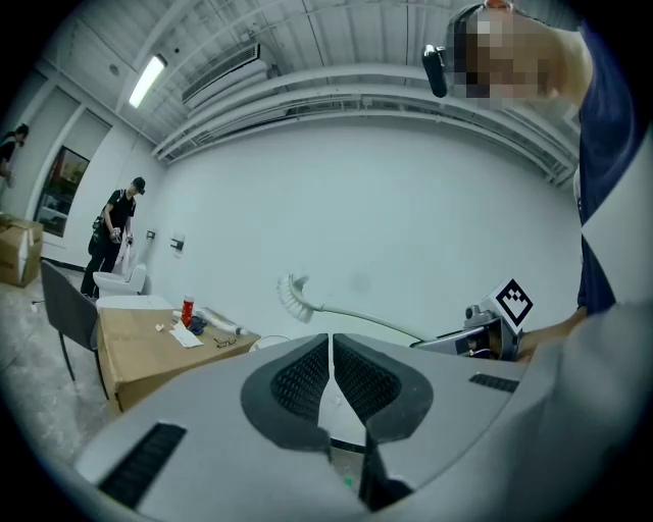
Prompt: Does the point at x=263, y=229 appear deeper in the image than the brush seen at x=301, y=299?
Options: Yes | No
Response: Yes

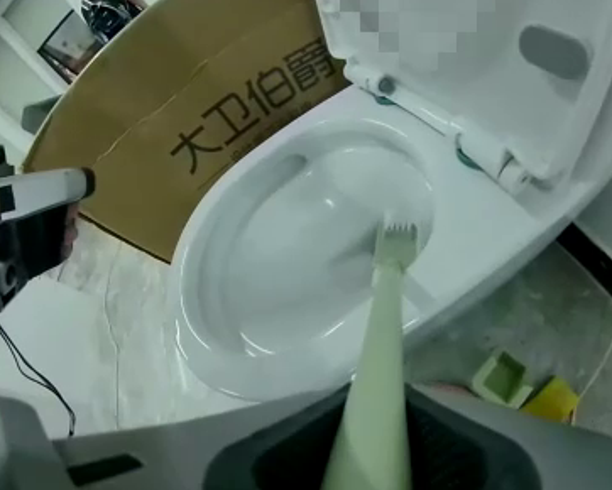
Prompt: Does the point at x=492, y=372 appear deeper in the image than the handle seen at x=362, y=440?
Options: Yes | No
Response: Yes

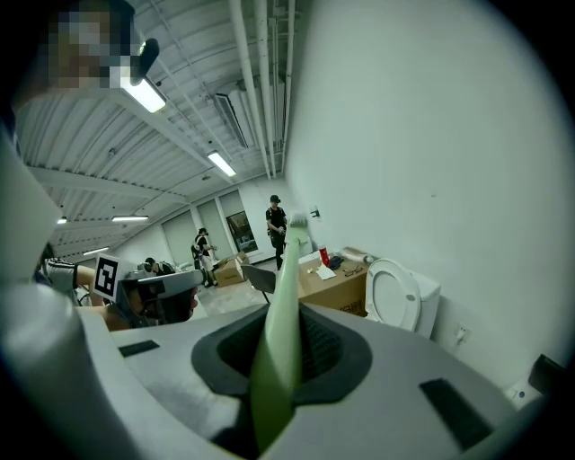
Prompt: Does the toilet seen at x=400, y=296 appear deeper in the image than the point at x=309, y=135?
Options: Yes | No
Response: No

